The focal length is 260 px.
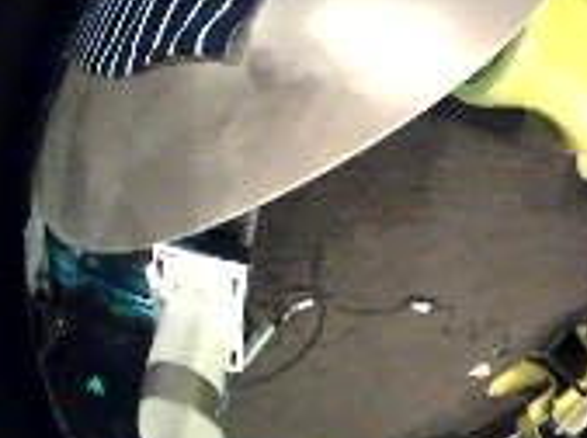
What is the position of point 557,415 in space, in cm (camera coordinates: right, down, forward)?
(229.2, 223.0, 132.1)

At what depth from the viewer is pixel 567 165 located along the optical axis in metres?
0.83

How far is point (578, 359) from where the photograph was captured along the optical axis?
1.26m

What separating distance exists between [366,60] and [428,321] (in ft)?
4.71

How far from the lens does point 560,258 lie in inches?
42.24

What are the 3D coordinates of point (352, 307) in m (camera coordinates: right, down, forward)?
(0.249, 0.415, 1.249)

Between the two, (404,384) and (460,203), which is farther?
(404,384)

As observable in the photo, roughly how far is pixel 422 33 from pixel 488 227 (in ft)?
3.89

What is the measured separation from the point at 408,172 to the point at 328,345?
956 mm

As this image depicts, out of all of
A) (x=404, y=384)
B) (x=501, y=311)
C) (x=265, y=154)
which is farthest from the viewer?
(x=404, y=384)

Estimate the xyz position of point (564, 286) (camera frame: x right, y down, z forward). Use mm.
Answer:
(1902, 539, 1171)

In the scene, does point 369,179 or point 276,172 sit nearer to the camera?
point 276,172

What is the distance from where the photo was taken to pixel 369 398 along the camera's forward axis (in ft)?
5.12

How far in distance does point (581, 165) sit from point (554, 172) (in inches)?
6.66

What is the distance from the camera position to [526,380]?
1421mm

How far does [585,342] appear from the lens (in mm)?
1236

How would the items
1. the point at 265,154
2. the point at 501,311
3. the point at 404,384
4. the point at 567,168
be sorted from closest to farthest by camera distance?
the point at 265,154
the point at 567,168
the point at 501,311
the point at 404,384

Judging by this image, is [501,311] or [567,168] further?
[501,311]

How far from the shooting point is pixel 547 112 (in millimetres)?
453

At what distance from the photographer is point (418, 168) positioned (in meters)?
0.97

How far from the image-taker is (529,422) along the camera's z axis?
3.610 feet

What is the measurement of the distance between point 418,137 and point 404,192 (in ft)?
0.76

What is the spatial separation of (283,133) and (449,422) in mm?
2841
